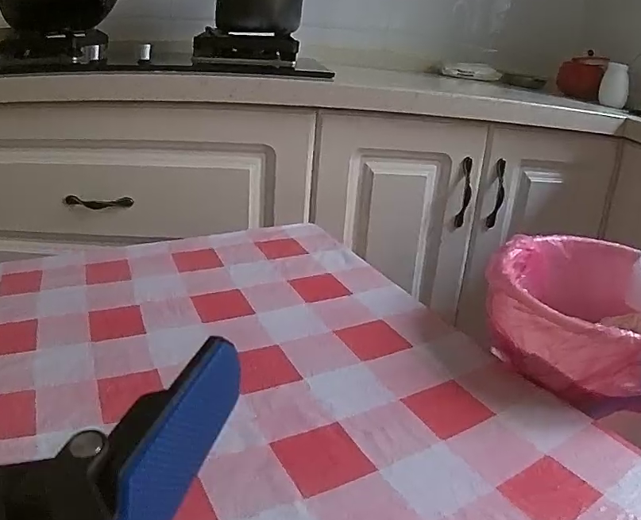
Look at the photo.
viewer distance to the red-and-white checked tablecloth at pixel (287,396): 0.38 metres
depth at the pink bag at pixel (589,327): 0.35 metres
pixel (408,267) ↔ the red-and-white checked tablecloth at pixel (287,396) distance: 0.54 metres
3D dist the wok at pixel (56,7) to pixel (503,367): 0.99 metres
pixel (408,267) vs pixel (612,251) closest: Pixel (612,251)
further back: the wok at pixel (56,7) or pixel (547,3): Pixel (547,3)
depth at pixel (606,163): 0.82 metres
